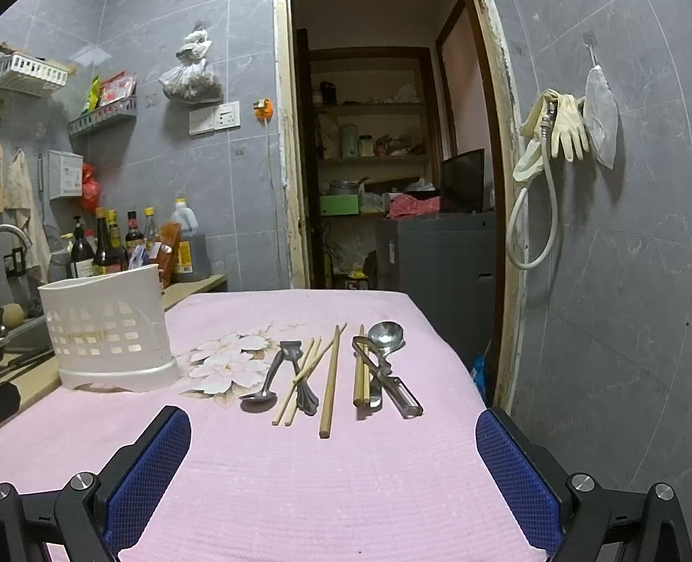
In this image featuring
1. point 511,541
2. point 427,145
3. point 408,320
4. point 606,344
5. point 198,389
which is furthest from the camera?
point 427,145

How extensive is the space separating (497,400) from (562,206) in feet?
2.420

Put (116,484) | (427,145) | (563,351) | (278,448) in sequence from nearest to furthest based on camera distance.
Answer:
1. (116,484)
2. (278,448)
3. (563,351)
4. (427,145)

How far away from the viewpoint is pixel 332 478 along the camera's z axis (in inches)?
7.47

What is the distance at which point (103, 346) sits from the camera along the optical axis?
0.968 feet

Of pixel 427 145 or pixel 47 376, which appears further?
pixel 427 145

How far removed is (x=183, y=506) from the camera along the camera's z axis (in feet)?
0.515

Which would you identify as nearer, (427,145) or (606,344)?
(606,344)

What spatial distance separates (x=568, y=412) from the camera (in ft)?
2.730

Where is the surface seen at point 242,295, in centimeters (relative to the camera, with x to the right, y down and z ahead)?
(-21.0, 2.8, 67.5)

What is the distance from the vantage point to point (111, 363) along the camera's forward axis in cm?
29.9

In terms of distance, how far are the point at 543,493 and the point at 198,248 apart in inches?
39.62

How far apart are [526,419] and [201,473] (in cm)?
126.3

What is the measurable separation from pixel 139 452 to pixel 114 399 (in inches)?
11.67

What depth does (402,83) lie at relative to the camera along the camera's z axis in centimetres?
209.7

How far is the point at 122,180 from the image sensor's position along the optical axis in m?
0.954

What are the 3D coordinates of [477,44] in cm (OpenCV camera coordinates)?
(49.3, -88.5, 96.8)

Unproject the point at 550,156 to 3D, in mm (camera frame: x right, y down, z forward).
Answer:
(587, -369, 806)

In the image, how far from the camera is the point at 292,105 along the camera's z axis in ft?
3.124

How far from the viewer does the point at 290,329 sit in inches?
18.93

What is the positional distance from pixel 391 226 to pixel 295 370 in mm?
1185

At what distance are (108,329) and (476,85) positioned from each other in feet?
5.873

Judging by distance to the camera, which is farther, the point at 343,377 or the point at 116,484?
the point at 343,377
